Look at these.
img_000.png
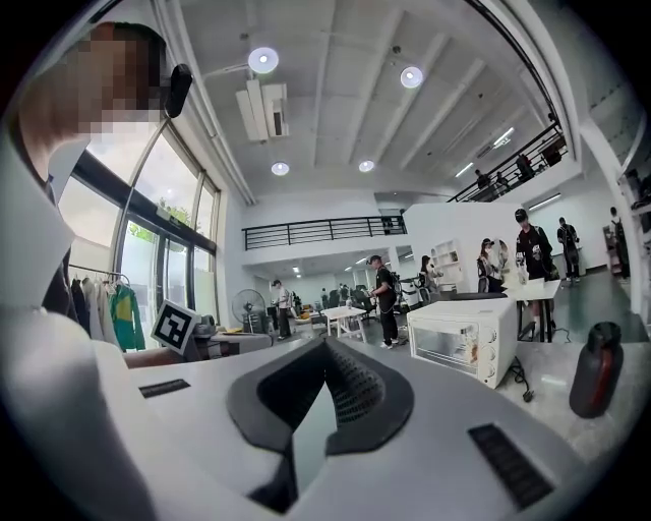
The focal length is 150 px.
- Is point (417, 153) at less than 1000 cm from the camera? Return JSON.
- {"answer": true}
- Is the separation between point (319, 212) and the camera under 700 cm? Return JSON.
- {"answer": true}
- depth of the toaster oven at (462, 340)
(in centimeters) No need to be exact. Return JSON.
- {"answer_cm": 59}
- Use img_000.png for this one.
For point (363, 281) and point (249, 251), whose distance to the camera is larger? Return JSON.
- {"answer": "point (363, 281)"}
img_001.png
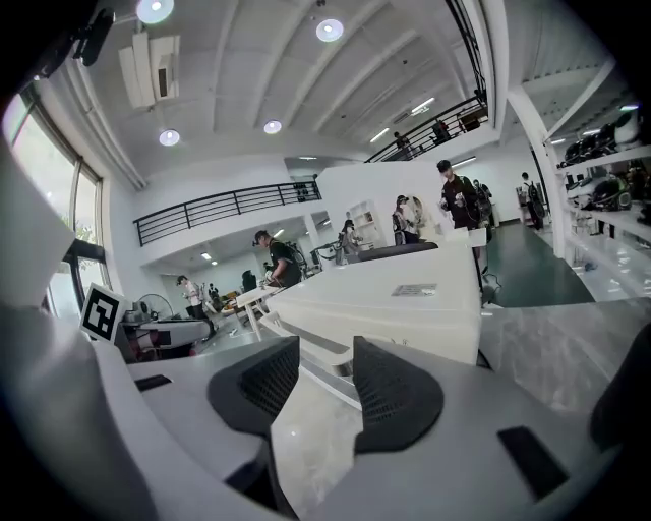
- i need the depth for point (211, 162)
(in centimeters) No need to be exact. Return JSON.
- {"answer_cm": 355}
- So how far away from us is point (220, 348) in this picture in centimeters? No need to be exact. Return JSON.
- {"answer_cm": 229}
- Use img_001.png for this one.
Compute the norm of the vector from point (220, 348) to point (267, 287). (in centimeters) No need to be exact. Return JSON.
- {"answer_cm": 158}
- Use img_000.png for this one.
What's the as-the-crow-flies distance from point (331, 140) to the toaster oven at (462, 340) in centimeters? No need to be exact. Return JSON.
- {"answer_cm": 600}
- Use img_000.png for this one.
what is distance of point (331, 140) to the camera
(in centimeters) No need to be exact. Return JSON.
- {"answer_cm": 443}
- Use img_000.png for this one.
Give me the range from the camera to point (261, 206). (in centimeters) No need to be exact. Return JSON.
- {"answer_cm": 512}
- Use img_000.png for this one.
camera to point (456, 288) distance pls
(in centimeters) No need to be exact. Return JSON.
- {"answer_cm": 330}
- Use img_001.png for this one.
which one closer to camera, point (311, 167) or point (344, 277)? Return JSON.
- {"answer": "point (344, 277)"}
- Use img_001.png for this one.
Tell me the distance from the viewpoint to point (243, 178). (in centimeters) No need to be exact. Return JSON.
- {"answer_cm": 411}
